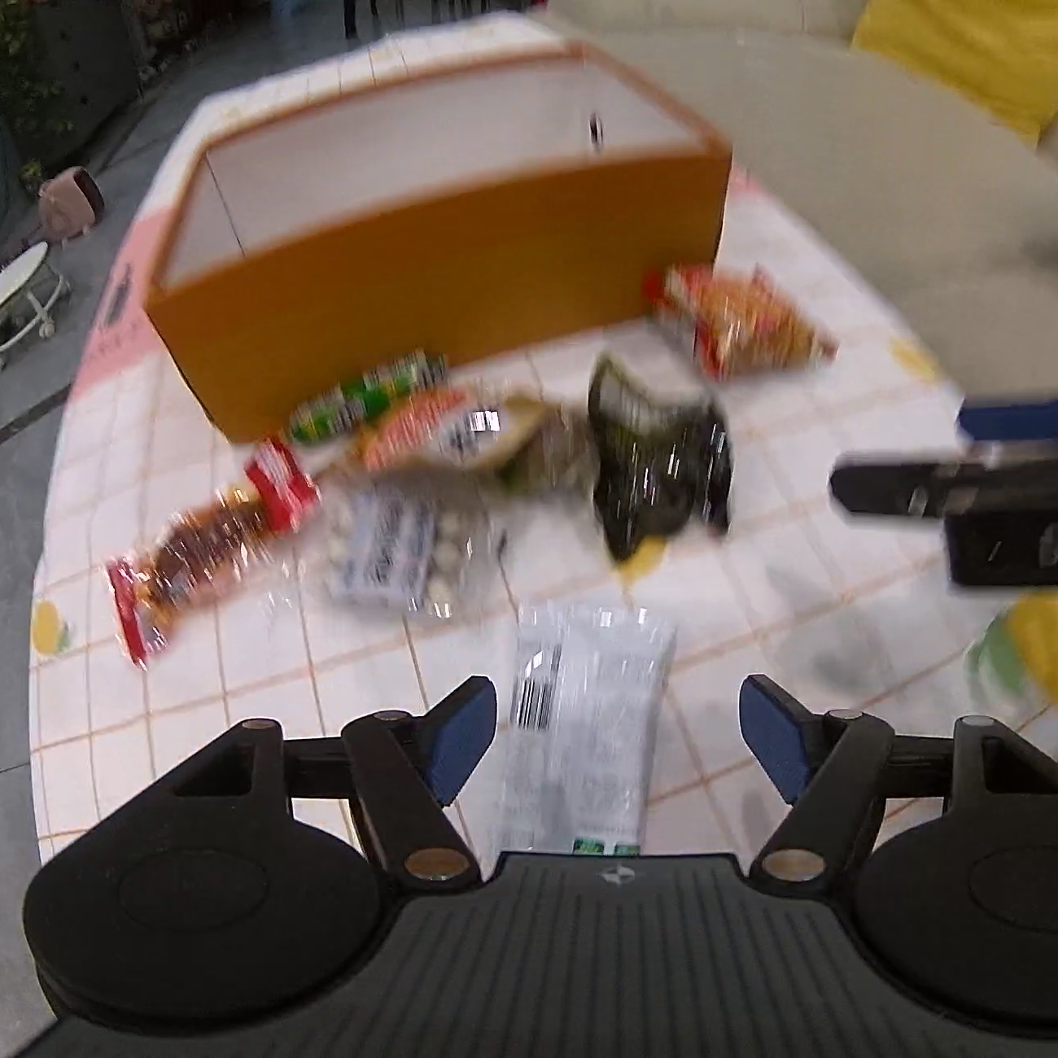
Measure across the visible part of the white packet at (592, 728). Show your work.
Real size ≈ 5.7 cm
Edges: (511, 720), (655, 735)
Size in the image = √((655 - 511)² + (735 - 720)²) = 145 px
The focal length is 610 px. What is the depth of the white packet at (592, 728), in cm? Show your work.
Depth = focal length · real size / size in the image = 610 · 5.7 / 145 = 24.0 cm
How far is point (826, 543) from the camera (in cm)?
27.6
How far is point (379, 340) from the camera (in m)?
0.265
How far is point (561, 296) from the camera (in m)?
0.291
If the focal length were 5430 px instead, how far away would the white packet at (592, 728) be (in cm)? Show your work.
Depth = focal length · real size / size in the image = 5430 · 5.7 / 145 = 213.5 cm
